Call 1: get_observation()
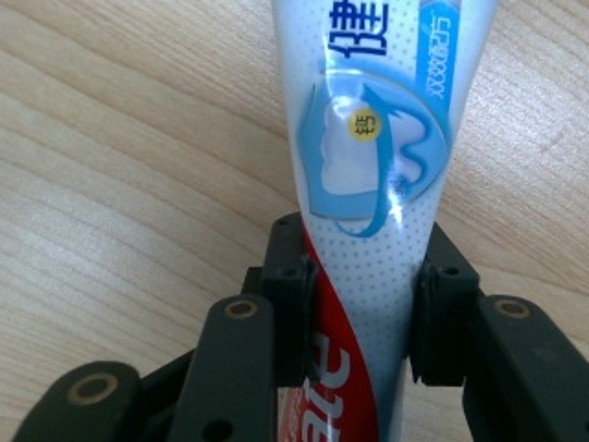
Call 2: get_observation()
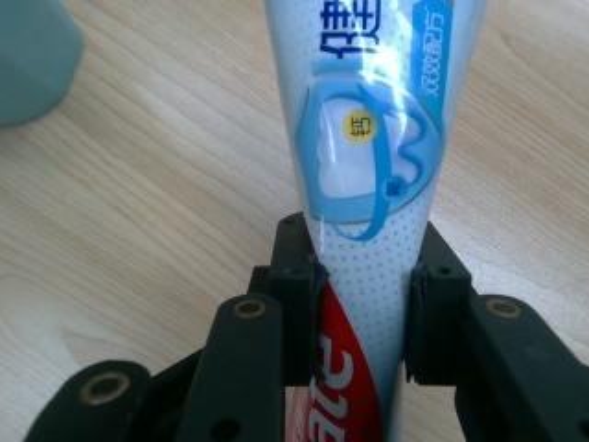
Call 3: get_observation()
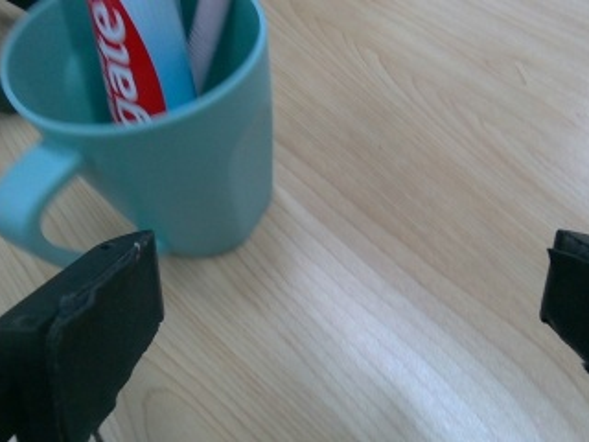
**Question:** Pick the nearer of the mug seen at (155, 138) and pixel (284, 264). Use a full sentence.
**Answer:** In this photo, of the mug seen at (155, 138) and pixel (284, 264), the one closer to the camera is the mug seen at (155, 138).

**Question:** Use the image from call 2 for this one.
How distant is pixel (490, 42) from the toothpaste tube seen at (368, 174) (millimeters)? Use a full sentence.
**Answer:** The estimated distance from pixel (490, 42) to the toothpaste tube seen at (368, 174) is 168mm.

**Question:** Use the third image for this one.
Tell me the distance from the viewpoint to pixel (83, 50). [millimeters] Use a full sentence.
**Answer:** The z-distance from the camera to pixel (83, 50) is 164mm.

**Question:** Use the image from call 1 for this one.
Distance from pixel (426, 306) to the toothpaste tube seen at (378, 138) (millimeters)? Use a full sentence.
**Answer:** The estimated distance from pixel (426, 306) to the toothpaste tube seen at (378, 138) is 32mm.

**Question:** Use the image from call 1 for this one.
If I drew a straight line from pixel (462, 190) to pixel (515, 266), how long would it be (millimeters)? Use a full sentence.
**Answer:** A string stretched from pixel (462, 190) to pixel (515, 266) would measure 28mm.

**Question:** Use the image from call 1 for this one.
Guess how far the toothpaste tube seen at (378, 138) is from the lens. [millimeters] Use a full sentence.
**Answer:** Judging by eye, the toothpaste tube seen at (378, 138) is 67mm from the camera.

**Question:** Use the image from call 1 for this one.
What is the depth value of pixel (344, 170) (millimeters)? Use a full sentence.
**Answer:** The z-distance from the camera to pixel (344, 170) is 70mm.

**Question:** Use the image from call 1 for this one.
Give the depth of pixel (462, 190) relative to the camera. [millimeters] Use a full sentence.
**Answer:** The distance between the camera and pixel (462, 190) comes out to 110mm.

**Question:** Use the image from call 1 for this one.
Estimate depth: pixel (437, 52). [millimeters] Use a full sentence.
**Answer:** The z-distance from the camera to pixel (437, 52) is 63mm.

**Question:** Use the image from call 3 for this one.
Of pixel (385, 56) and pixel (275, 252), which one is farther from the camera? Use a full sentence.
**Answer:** Comparing pixel (275, 252) with pixel (385, 56), the object at greater depth is pixel (385, 56).

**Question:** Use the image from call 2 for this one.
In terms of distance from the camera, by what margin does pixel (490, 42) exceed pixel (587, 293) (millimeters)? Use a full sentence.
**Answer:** From the camera, pixel (490, 42) is more distant than pixel (587, 293) by 25mm.

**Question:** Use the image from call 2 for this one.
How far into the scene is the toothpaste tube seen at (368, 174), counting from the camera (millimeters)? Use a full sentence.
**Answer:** The toothpaste tube seen at (368, 174) sits 68mm from the camera.

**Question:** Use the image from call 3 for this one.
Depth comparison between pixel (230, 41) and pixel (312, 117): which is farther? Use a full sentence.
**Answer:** Given pixel (230, 41) and pixel (312, 117), the farther one from the lens is pixel (312, 117).

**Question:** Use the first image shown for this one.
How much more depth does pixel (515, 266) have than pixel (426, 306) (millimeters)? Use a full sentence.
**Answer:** From the camera, pixel (515, 266) is more distant than pixel (426, 306) by 40mm.

